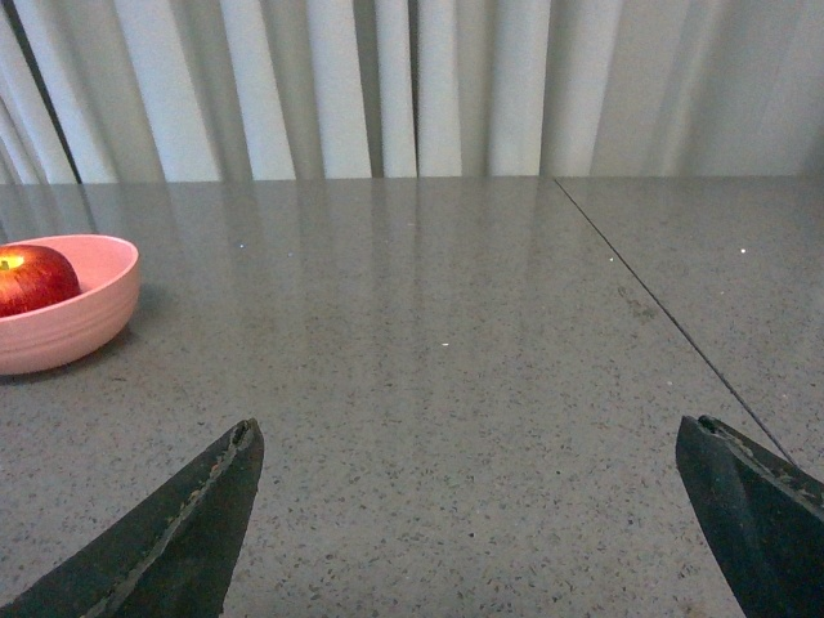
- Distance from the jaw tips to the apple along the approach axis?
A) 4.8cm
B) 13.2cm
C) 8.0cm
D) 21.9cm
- D
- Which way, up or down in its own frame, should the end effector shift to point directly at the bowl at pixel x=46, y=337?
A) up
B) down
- B
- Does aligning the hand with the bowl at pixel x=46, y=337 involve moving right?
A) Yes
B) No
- B
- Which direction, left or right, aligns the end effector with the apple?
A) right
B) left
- B
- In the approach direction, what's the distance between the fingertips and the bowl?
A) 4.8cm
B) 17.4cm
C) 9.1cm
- B
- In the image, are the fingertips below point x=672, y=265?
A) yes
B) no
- A
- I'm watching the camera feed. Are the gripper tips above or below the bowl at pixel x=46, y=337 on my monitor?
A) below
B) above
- A
